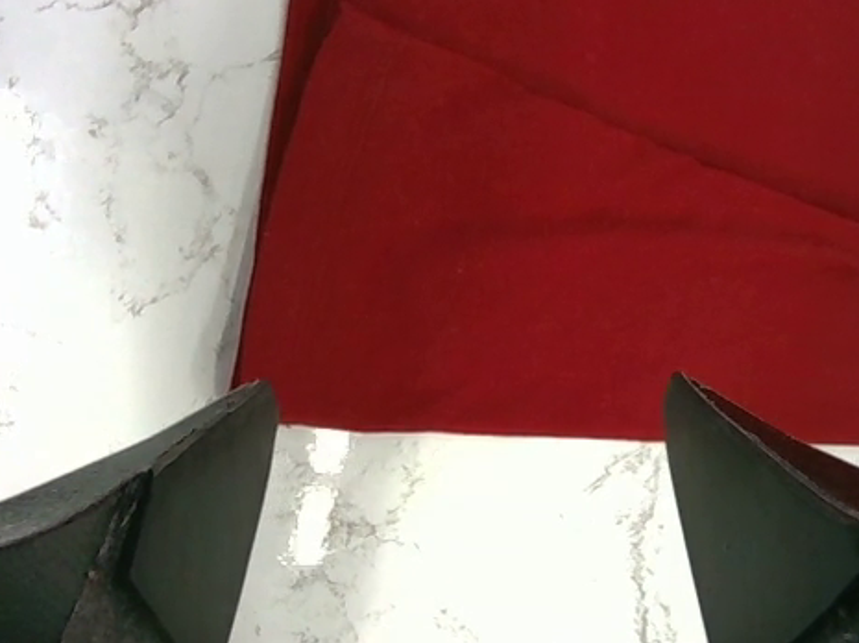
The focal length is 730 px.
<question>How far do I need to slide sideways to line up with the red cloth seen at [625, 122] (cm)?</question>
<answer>6.5 to the right</answer>
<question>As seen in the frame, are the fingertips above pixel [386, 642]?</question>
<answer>yes</answer>
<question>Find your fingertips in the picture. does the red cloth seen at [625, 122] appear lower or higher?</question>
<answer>higher</answer>
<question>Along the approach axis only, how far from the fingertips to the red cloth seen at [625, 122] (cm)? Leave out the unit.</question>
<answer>17.0</answer>
